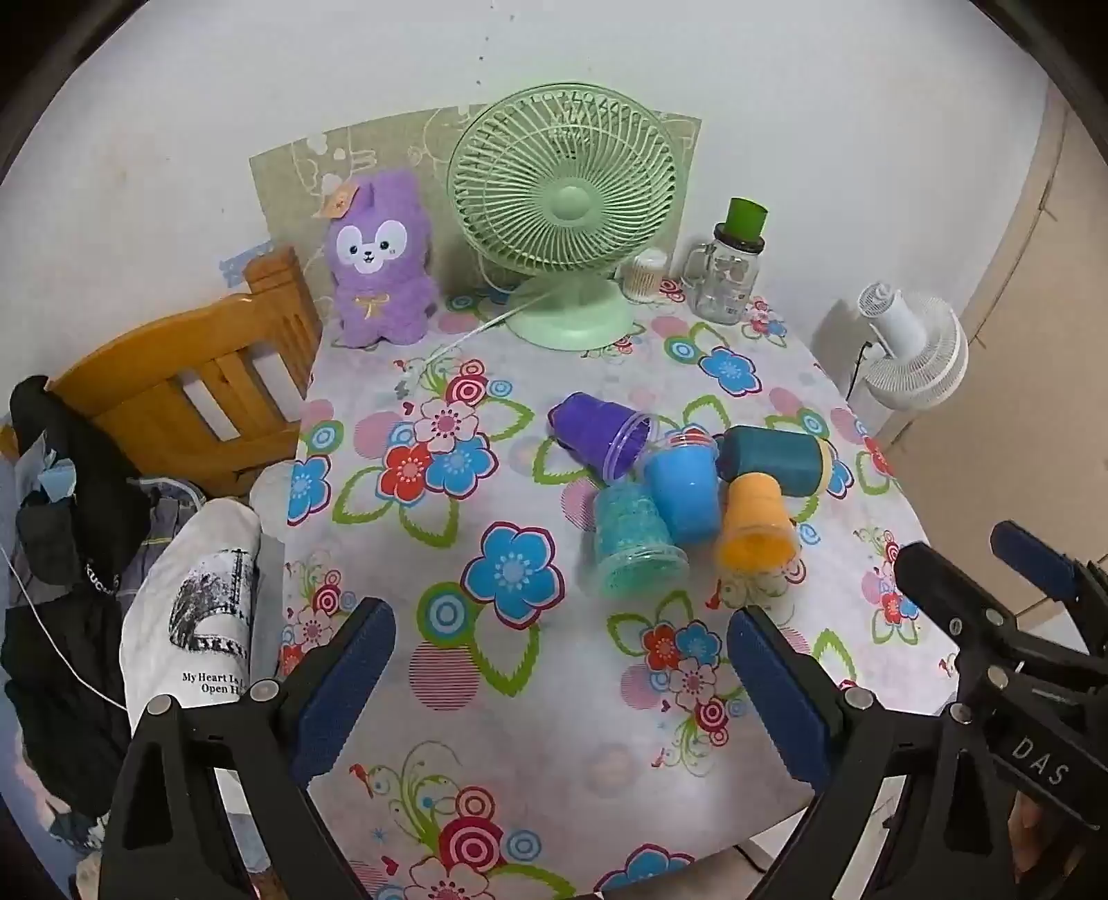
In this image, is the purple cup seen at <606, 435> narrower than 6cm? nope
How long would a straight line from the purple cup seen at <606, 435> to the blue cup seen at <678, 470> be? 6.9cm
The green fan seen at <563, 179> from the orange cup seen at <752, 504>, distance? 31.8cm
